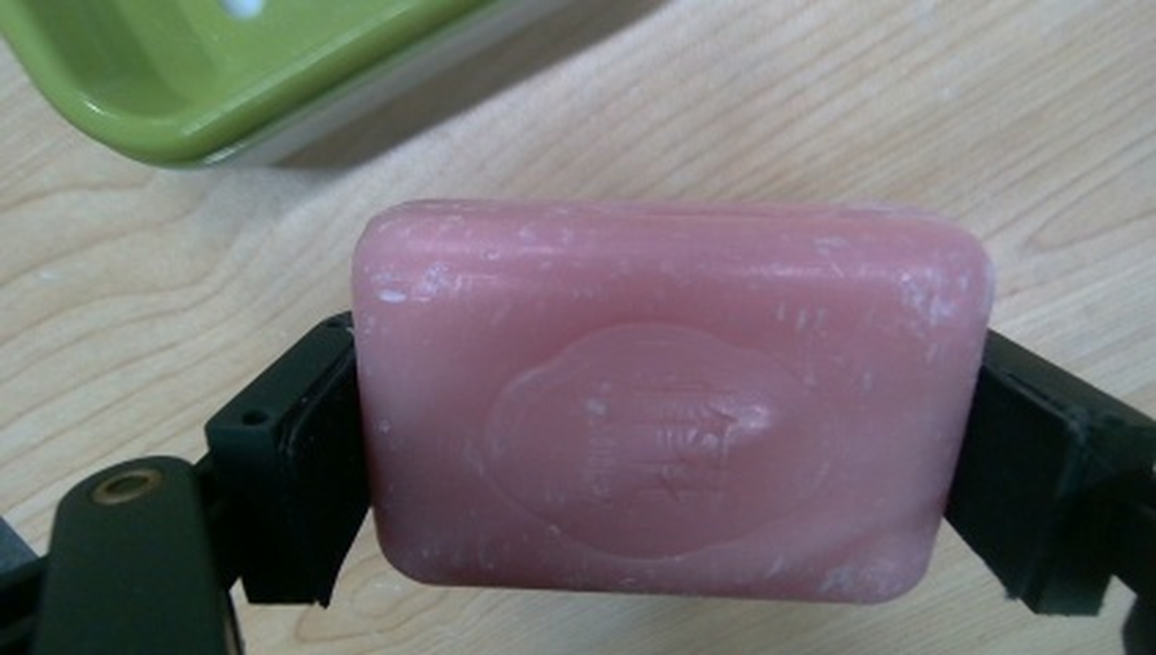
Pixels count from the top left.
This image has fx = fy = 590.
The span of the pink soap bar from edge to edge is 5.0 centimeters.
From the camera's viewpoint, the closer of the green soap dish and the pink soap bar is the pink soap bar.
The span of the pink soap bar along its longest direction is 7.4 centimeters.
